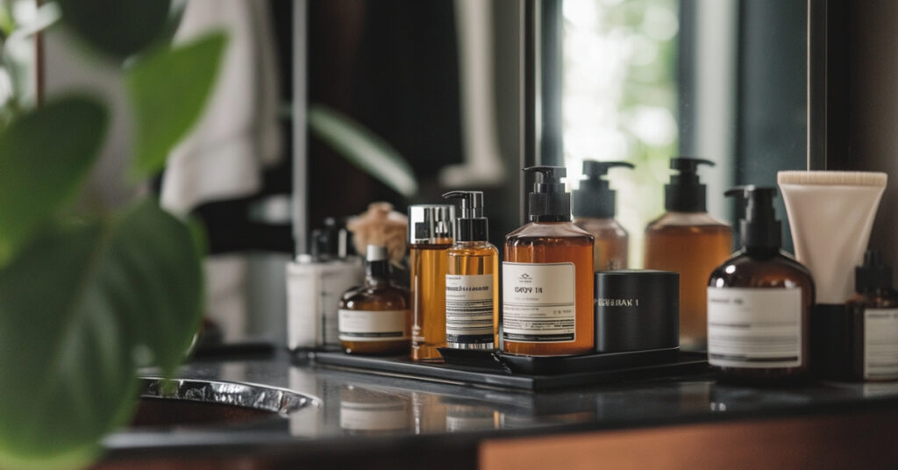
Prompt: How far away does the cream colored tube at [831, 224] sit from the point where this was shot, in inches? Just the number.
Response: 49.0

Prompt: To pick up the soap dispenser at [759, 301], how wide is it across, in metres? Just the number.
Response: 0.088

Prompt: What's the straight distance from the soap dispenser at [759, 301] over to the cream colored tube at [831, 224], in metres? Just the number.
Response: 0.116

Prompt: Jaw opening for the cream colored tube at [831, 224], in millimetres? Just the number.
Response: 73

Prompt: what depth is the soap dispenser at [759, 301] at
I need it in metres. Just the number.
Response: 1.184

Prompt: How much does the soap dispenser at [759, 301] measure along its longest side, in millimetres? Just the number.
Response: 162

